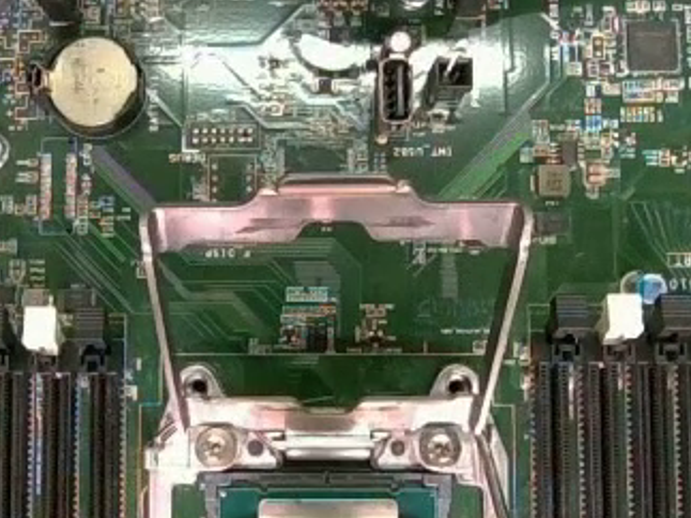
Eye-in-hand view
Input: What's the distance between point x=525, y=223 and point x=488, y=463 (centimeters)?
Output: The distance from point x=525, y=223 to point x=488, y=463 is 6.7 cm.
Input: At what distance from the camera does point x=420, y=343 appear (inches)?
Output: Looking through the camera, point x=420, y=343 is about 7.2 in away.
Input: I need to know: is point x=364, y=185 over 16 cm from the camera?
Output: no
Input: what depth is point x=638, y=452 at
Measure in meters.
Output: Along the camera's viewing axis, point x=638, y=452 is 0.180 m out.
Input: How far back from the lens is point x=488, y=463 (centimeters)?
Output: From where the picture was taken, point x=488, y=463 is about 17.9 cm away.
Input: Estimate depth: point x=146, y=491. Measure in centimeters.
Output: Relative to the camera, point x=146, y=491 sits at a depth of 17.6 cm.
